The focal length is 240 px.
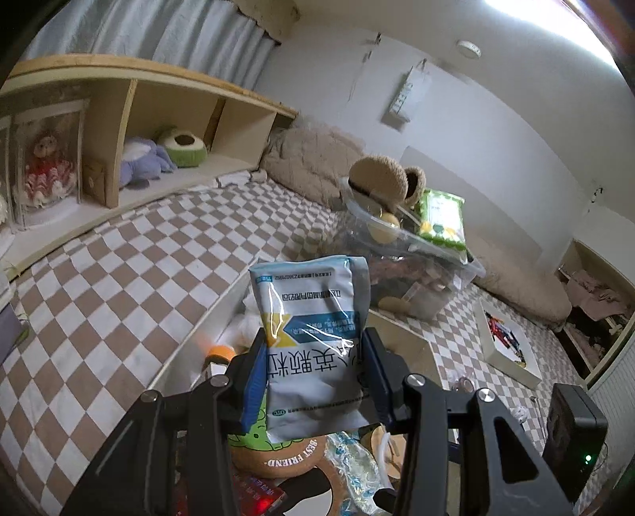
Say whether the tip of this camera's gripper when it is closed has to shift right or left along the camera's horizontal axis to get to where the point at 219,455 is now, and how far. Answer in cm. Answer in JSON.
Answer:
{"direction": "left", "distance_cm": 2.4}

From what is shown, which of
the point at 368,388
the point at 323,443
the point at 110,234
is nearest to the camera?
the point at 368,388

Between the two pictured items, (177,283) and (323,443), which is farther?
(177,283)

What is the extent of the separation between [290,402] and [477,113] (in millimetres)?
1466

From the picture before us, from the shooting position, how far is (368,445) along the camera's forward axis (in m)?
0.18

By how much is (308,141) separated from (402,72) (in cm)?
67.0

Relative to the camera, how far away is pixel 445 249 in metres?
0.44

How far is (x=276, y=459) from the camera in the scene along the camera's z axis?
0.429 feet

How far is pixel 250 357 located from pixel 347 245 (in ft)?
1.33

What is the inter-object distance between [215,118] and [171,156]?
1.397ft

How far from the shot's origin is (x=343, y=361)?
0.355 feet

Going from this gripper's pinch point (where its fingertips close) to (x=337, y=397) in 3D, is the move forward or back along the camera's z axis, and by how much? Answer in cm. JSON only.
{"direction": "back", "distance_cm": 3.0}

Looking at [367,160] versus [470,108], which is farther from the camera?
[470,108]

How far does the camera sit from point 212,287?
361 mm

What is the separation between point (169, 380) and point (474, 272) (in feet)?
1.88

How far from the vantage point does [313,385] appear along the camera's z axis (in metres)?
0.10

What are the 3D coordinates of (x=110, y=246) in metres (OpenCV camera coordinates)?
(-0.335, -0.042, 0.295)

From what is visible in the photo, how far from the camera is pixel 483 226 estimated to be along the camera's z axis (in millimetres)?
1143

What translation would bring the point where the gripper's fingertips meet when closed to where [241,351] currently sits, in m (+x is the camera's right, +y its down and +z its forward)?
(-0.080, 0.051, 0.118)

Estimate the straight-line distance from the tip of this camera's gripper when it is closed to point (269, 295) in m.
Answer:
0.03

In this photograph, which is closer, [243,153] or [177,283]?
[177,283]

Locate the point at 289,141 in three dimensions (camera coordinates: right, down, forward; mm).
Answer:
(-107, -540, 904)

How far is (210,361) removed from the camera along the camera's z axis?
0.23 metres

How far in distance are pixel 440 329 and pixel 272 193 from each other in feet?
2.23

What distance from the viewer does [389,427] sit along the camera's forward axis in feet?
0.21

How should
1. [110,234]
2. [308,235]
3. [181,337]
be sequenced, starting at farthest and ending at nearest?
[308,235] > [110,234] > [181,337]

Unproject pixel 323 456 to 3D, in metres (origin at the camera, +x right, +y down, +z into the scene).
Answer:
(0.007, 0.147, 0.154)
